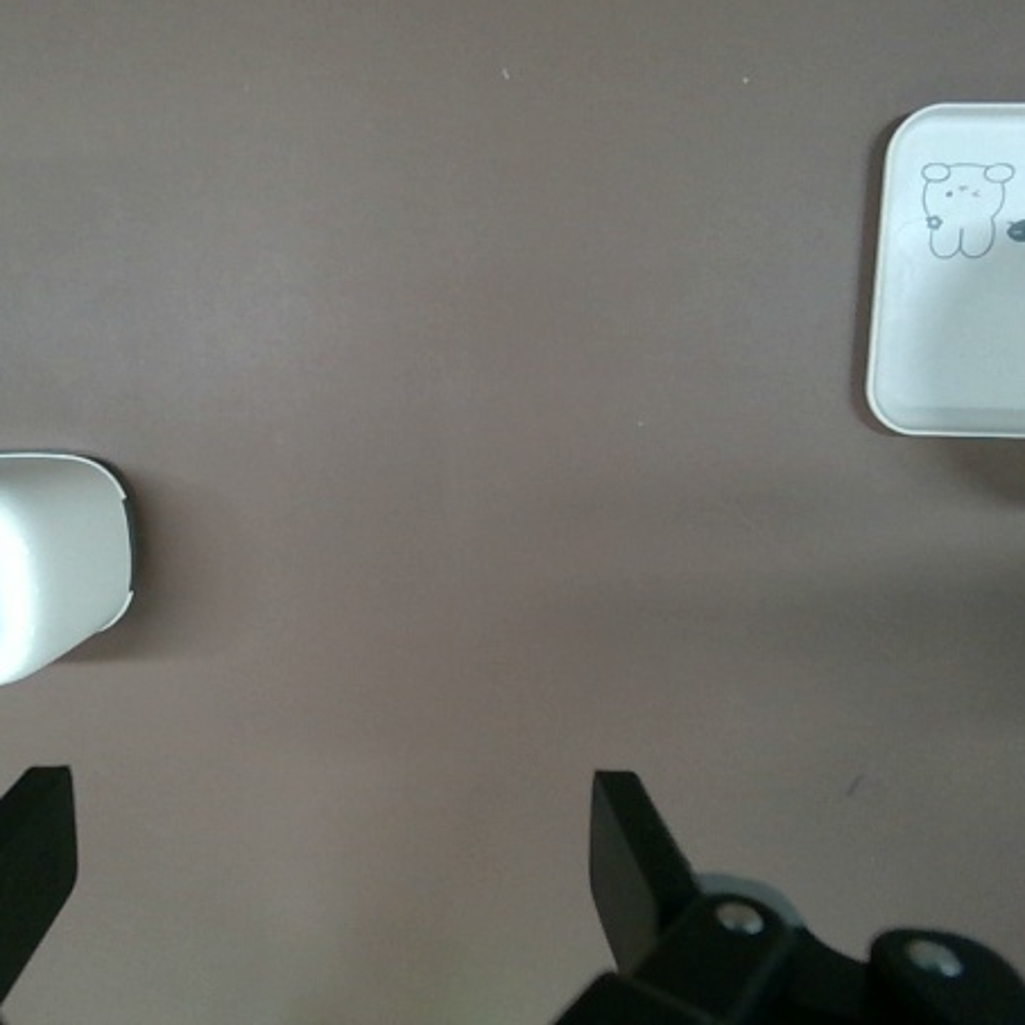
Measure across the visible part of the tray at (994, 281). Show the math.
True span ≈ 22.3 cm
Opposite edges: (984, 105), (984, 437)
Apparent span = 437 - 105 = 332 px
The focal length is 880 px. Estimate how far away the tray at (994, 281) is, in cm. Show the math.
Distance = focal length × true span / apparent span = 880 × 22.3 / 332 = 59.1 cm
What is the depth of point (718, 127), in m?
0.599
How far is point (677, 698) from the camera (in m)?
0.649
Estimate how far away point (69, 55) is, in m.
0.623
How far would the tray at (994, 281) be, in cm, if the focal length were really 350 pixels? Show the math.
Distance = focal length × true span / apparent span = 350 × 22.3 / 332 = 23.5 cm
